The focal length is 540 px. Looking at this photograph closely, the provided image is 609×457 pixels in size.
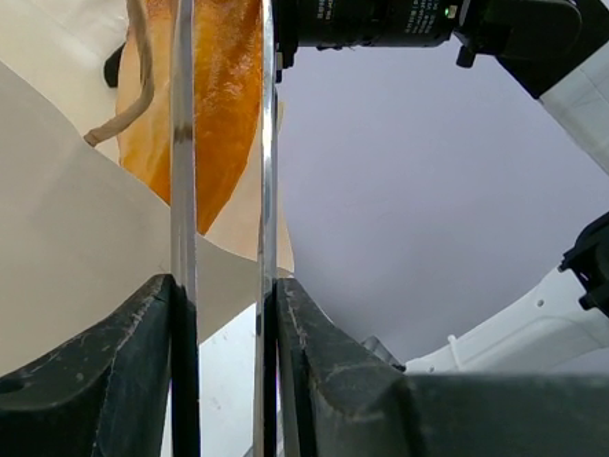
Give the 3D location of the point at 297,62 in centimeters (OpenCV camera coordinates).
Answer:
(-1.2, -25.6, 83.7)

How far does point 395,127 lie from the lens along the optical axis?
32.03 inches

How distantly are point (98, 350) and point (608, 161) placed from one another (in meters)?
0.386

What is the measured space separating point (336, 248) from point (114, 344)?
799mm

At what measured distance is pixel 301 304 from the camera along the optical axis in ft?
0.393

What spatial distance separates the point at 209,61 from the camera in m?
0.183

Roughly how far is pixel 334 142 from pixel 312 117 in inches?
2.05

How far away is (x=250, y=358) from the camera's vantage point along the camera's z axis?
661 millimetres

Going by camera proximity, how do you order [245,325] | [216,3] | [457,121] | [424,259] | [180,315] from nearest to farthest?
1. [180,315]
2. [216,3]
3. [245,325]
4. [457,121]
5. [424,259]

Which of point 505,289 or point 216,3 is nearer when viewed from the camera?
point 216,3

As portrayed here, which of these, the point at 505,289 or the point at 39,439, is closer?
the point at 39,439

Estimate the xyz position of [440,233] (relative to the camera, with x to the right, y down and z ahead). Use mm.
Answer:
(200, 7, 827)

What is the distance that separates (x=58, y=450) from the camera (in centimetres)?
5.9

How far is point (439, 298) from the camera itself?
0.850 m

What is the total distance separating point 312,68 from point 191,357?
0.761 m

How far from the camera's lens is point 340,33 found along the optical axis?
1.011 ft

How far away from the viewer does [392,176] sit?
2.729ft

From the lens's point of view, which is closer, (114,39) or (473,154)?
(114,39)

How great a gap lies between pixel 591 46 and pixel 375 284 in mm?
584

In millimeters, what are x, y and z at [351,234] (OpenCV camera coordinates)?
(72, 10, 872)

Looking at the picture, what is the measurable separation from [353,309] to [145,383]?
0.808 meters

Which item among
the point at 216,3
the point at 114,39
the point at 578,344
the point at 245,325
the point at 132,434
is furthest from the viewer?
the point at 245,325

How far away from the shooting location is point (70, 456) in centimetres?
6.3
